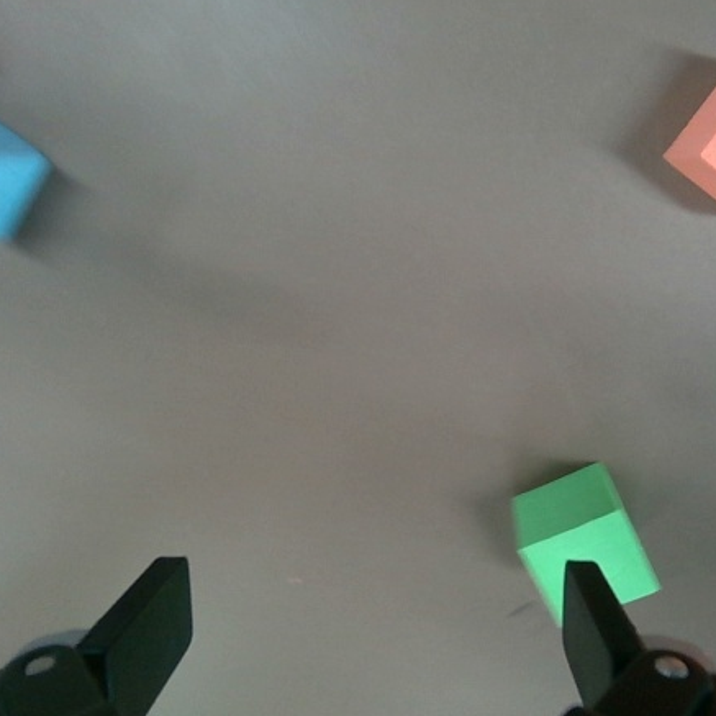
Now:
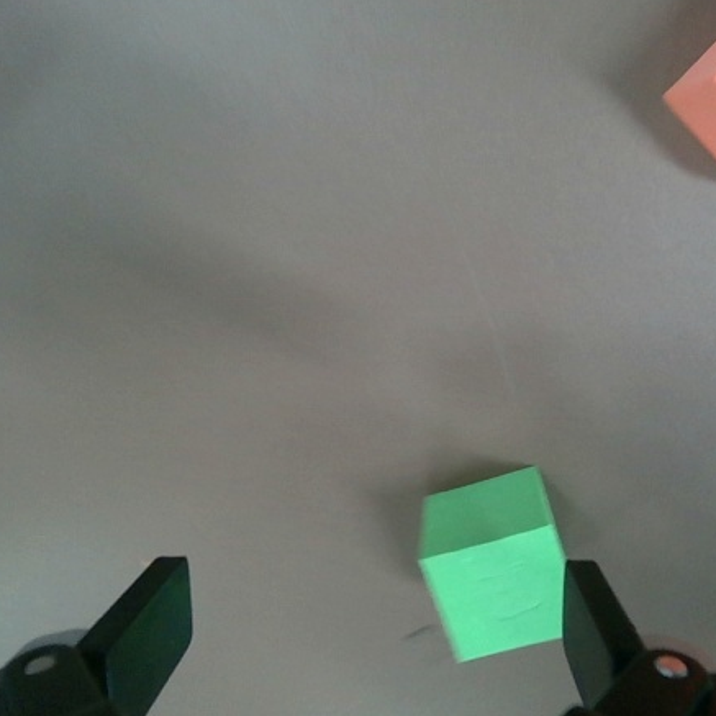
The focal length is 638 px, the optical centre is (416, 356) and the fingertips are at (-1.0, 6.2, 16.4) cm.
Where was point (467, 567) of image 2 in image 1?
[557, 551]
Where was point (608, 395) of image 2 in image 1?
[653, 397]
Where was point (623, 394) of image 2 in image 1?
[665, 394]
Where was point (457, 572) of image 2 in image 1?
[550, 556]
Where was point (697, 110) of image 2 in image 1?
[691, 169]
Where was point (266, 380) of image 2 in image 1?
[367, 417]
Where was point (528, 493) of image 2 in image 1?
[597, 485]
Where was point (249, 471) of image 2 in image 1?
[362, 491]
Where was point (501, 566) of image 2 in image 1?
[584, 547]
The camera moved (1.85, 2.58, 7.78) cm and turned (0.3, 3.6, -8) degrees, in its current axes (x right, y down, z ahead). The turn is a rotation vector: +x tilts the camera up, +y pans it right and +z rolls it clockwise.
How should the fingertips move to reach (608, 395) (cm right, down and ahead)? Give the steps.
Same point in image 1: (653, 397)
Lens distortion: small
Corrected for the turn = (653, 397) rotated by (-0.3, -3.6, 8) degrees = (601, 429)
Disparity in y = 429 - 395 = 34 px
Pixels from centre = 429 - 356 = 73 px
Depth = (focal length · move down - pixels from centre · move ahead) / disparity = (638 · 2.58 - 73 · 7.78) / 34 = (1646.04 - 567.94) / 34 = 1078.1 / 34 = 31.7 cm
Right of the camera = (x - centre x) · depth / focal length = (608 - 416) · 31.7 / 638 = 9.5 cm
Down from the camera = (y - centre y) · depth / focal length = (395 - 356) · 31.7 / 638 = 1.9 cm
Offset = (right, down, depth) - fingertips = (9.5, 1.9, 31.7) - (-1.0, 6.2, 16.4) = (10.5, -4.3, 15.3) cm
Would the fingertips close on that exact spot? no
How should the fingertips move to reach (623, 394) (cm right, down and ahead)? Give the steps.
Same point in image 1: (665, 394)
Lens distortion: small
Corrected for the turn = (665, 394) rotated by (-0.3, -3.6, 8) degrees = (612, 427)
Disparity in y = 427 - 394 = 33 px
Pixels from centre = 427 - 356 = 71 px
Depth = (focal length · move down - pixels from centre · move ahead) / disparity = (638 · 2.58 - 71 · 7.78) / 33 = (1646.04 - 552.38) / 33 = 1093.66 / 33 = 33.1 cm
Right of the camera = (x - centre x) · depth / focal length = (623 - 416) · 33.1 / 638 = 10.7 cm
Down from the camera = (y - centre y) · depth / focal length = (394 - 356) · 33.1 / 638 = 2.0 cm
Offset = (right, down, depth) - fingertips = (10.7, 2.0, 33.1) - (-1.0, 6.2, 16.4) = (11.7, -4.2, 16.7) cm
Would the fingertips close on that exact spot? no
